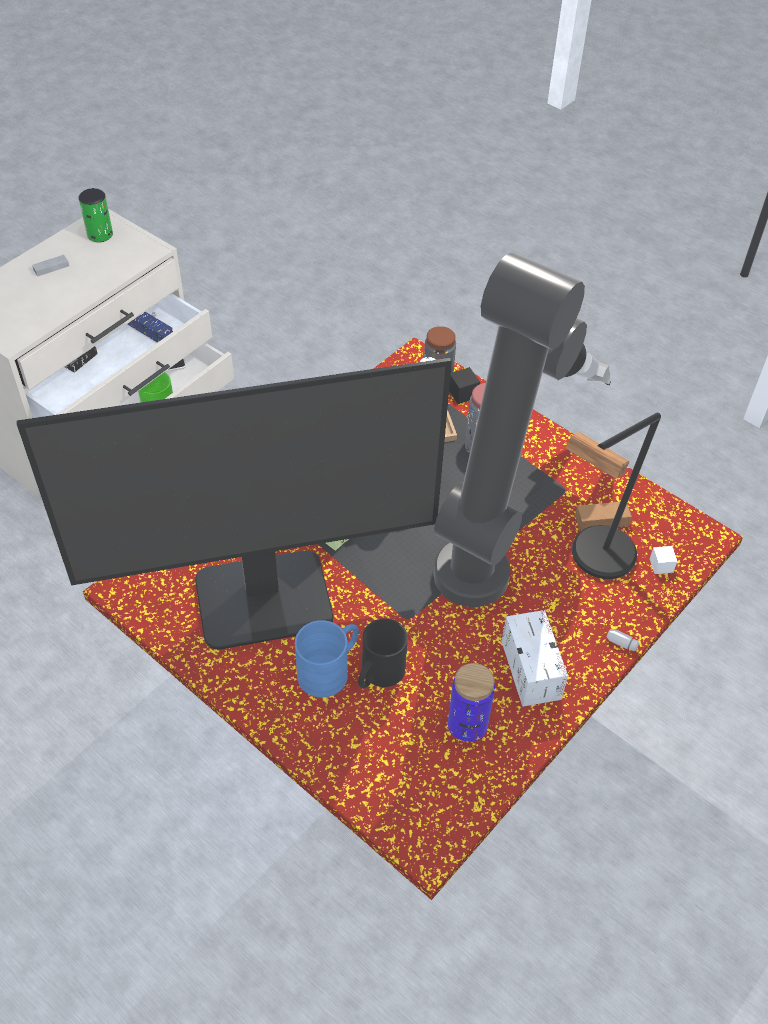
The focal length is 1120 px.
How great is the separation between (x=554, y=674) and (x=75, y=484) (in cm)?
78.4

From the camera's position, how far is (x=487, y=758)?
5.755 feet

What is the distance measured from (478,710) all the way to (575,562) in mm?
422

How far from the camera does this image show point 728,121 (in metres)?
4.297

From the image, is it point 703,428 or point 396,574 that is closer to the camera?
point 396,574

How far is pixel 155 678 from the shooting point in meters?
2.712

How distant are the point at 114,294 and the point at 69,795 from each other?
4.133 feet

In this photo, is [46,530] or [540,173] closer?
[46,530]

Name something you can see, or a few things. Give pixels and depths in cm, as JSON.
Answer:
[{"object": "box", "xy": [600, 515], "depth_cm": 203.0}, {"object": "jar", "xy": [471, 702], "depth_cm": 167.4}]

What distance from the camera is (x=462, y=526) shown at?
181.4 centimetres

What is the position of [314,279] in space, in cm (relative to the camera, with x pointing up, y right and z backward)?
(75.8, -22.7, -366.1)

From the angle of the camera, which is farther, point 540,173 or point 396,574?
point 540,173

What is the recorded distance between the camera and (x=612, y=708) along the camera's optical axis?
2685mm

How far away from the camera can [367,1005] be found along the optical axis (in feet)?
7.381

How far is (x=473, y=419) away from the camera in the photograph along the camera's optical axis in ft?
6.810

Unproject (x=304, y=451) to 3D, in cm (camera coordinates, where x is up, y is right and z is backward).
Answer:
(8.9, -11.7, -165.9)

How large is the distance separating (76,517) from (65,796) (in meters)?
1.097

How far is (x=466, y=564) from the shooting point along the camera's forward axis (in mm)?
1885
